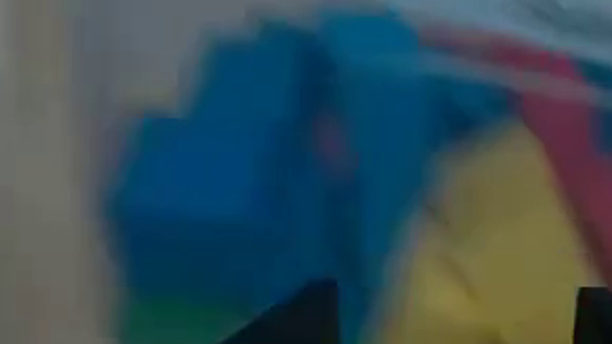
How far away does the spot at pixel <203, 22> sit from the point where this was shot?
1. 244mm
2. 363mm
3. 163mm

2

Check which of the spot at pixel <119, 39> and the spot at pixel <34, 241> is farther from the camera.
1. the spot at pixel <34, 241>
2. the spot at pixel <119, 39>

2

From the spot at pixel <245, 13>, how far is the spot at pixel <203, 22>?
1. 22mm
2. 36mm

1

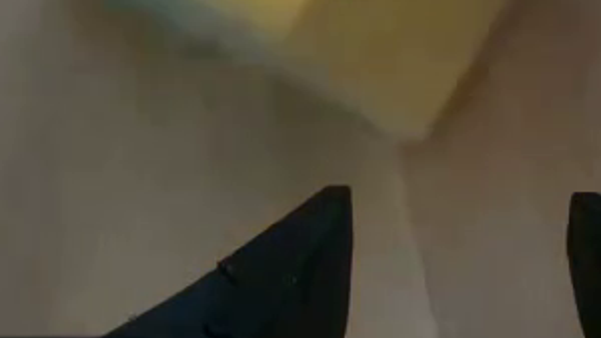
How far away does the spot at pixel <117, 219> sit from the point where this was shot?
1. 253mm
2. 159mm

1

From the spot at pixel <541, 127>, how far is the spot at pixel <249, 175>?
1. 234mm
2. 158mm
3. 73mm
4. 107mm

4

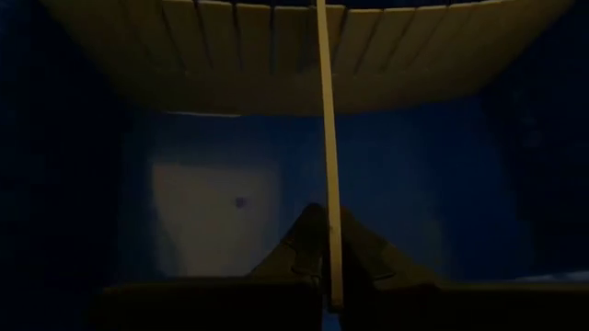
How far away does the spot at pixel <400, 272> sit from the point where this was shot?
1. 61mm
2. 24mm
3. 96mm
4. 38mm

1

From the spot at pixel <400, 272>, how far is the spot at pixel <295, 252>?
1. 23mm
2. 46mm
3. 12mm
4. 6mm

1

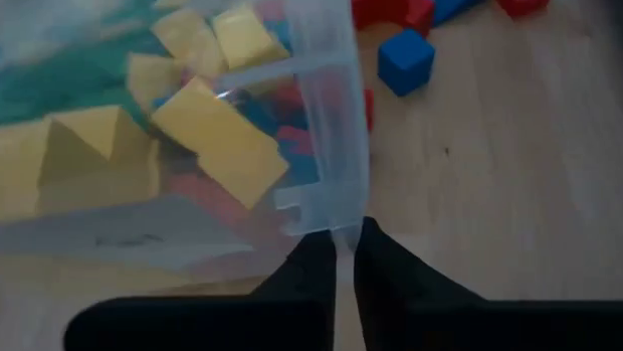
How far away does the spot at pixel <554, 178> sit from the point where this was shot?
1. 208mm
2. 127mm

1

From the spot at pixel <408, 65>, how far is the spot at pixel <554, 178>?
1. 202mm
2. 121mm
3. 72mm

2

